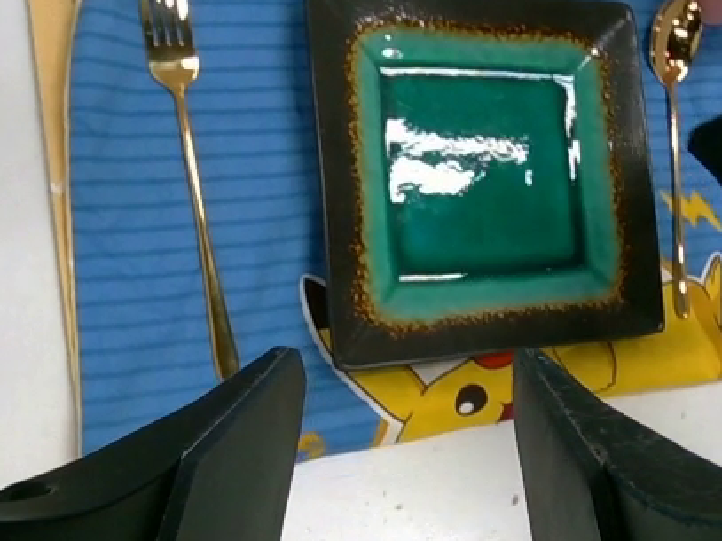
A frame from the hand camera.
- I want to know how far the gold fork seen at [187, 151] is from the spot at [32, 227]. Answer in cm.
- 8.0 cm
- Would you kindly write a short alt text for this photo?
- A green and black square plate sits between a gold fork and spoon on a blue cartoon-print cloth.
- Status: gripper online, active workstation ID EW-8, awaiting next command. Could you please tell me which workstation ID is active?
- EW-8
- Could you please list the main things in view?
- Square plate, gold fork, gold spoon, patterned blue cloth, long gold-coloured item, black gripper fingers
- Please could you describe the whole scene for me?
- A glossy square plate with a green centre and dark rim rests on a blue cloth printed with a yellow cartoon character. A gold fork lies to its left and a gold spoon to its right, with another long gold-coloured item at the far left. Two black gripper fingers reach in from the bottom, over a white surface.
